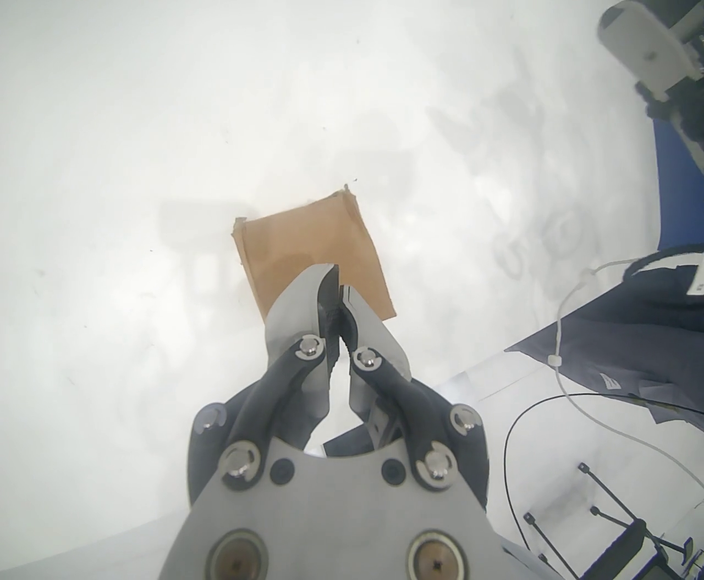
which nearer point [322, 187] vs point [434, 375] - Point [322, 187]
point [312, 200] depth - 0.223 m
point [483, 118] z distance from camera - 0.248 m
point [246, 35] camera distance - 0.189 m
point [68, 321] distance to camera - 0.193 m
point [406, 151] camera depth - 0.236 m
